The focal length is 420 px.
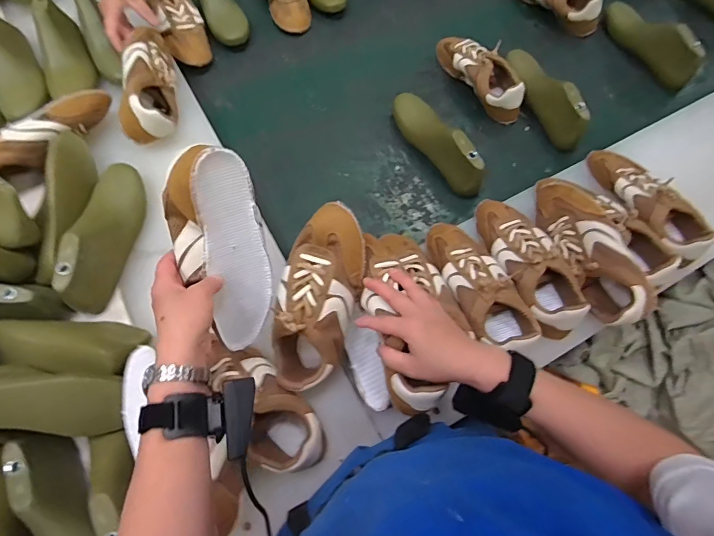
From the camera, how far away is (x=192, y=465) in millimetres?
347

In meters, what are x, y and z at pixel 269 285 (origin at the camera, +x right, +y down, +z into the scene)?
(-0.102, 0.020, 0.494)

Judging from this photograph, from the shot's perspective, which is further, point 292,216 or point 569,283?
point 292,216

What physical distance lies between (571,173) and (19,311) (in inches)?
34.63

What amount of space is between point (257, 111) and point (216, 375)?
1.629 ft

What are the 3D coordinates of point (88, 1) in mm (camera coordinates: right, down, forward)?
(-468, -464, 739)

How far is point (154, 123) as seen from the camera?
0.672 metres

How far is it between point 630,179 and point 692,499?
0.525m

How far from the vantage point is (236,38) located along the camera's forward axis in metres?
0.849

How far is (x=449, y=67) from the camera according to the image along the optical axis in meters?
0.834

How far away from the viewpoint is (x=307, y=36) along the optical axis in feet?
2.859

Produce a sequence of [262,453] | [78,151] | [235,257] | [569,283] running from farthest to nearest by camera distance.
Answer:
1. [78,151]
2. [569,283]
3. [262,453]
4. [235,257]

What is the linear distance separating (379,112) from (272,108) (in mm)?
205

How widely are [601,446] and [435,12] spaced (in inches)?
35.68

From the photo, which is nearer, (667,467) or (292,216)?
(667,467)

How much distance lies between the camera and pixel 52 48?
730 millimetres

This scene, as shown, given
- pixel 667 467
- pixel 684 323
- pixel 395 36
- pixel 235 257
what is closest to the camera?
pixel 667 467

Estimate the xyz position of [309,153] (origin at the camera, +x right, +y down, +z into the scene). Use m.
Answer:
(-0.088, -0.208, 0.775)

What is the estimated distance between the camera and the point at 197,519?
0.330m

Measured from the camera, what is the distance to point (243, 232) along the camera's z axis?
454mm

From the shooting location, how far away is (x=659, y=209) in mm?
623

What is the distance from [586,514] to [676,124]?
1125 mm
